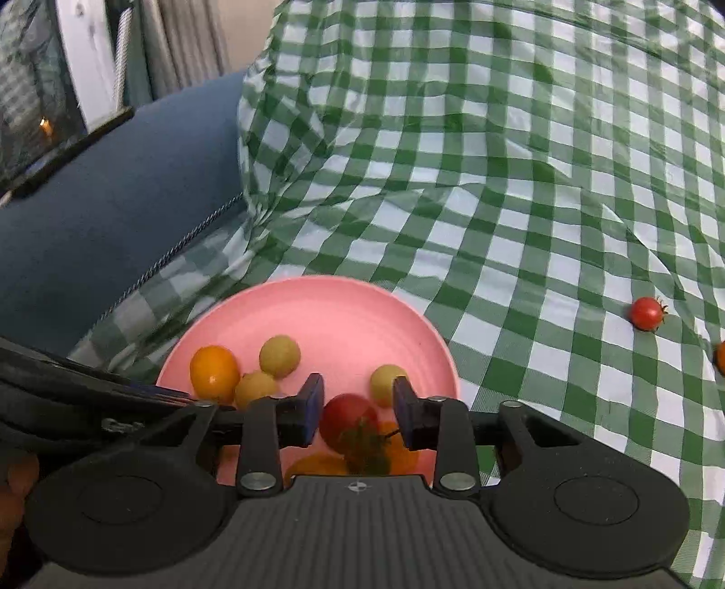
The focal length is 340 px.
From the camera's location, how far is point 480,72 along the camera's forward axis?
1.178ft

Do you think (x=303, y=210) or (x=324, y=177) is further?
(x=324, y=177)

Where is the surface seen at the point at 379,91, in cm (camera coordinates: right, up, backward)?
(2.8, 30.6, -42.3)

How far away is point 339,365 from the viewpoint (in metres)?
0.226

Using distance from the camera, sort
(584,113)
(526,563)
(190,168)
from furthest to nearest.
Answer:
1. (584,113)
2. (190,168)
3. (526,563)

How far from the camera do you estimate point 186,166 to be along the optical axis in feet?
0.912

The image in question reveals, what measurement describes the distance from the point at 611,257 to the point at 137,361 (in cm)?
44.3

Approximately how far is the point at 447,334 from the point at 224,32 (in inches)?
39.42

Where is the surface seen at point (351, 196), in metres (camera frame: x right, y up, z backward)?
(-0.009, 0.121, -0.374)

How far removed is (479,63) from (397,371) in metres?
0.422

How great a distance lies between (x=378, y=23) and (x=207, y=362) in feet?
1.673

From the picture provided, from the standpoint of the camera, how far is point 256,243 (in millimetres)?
308

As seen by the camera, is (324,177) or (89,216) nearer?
(89,216)

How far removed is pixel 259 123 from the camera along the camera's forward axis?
0.340 meters

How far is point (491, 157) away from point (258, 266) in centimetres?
30.5

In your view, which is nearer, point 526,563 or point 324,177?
point 526,563

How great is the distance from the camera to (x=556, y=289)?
0.868 ft

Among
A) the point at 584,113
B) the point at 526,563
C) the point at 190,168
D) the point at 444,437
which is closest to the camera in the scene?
the point at 526,563

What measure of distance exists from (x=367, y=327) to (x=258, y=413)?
0.159m

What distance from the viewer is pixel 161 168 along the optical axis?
0.257 meters

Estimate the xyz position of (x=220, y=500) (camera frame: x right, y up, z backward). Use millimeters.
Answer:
(-24, -34, -48)

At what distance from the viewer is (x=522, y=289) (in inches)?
10.65

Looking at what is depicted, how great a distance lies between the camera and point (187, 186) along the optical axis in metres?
0.286
